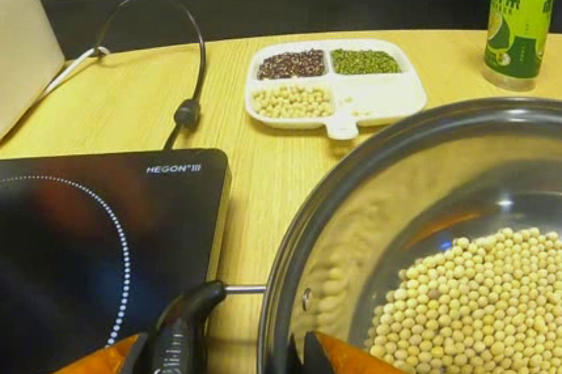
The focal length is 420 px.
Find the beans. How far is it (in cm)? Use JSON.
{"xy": [519, 330], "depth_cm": 15.5}
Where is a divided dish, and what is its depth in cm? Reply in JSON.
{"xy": [334, 80], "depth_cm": 34.2}
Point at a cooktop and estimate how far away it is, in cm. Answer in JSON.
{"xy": [5, 276], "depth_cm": 17.8}
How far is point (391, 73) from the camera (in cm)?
33.6
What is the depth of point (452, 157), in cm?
19.2
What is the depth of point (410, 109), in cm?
29.3
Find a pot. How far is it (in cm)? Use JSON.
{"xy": [519, 170], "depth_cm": 19.6}
